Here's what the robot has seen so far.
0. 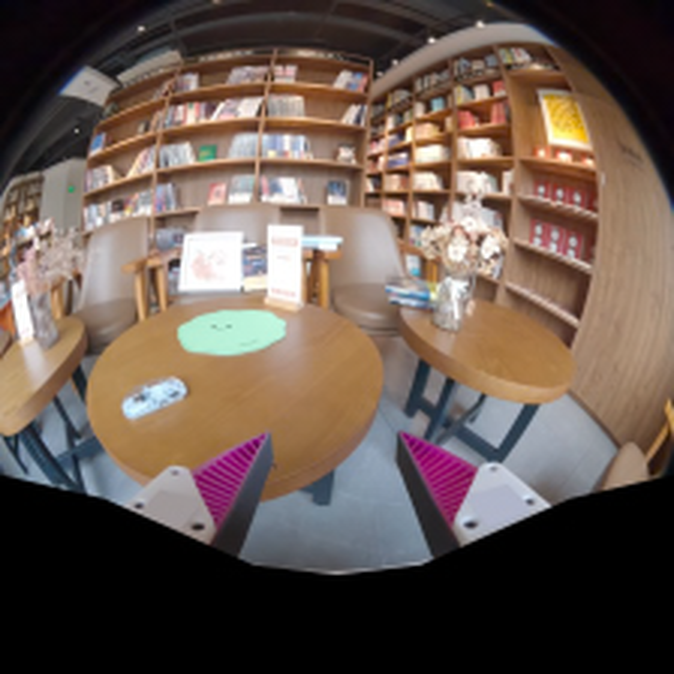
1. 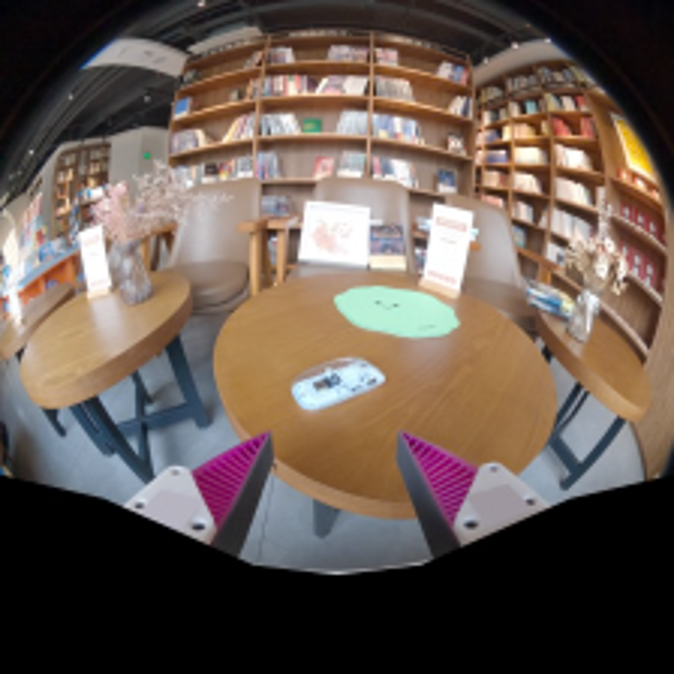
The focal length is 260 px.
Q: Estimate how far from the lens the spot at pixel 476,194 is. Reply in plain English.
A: Roughly 10.9 feet from the viewpoint.
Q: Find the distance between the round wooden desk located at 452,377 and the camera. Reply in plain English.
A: Roughly 1.1 feet from the viewpoint.
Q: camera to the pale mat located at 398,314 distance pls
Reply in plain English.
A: Approximately 1.6 feet.
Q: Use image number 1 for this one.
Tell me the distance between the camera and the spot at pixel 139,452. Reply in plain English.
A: 1.8 feet.
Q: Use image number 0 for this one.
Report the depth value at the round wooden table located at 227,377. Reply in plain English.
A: The round wooden table located at 227,377 sits about 1.3 feet away.
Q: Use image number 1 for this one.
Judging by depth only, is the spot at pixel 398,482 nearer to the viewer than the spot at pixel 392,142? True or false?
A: true
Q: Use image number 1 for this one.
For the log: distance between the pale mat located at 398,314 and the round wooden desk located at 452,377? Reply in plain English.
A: 0.6 feet or so.
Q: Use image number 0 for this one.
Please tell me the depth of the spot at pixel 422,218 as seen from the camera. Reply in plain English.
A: The depth is 9.4 feet.
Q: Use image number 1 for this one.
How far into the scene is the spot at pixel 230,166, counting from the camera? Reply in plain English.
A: Close to 5.8 feet.
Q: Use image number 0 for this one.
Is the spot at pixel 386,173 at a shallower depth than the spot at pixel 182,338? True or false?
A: false
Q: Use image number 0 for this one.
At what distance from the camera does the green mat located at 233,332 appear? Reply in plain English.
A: The depth is 1.8 feet.
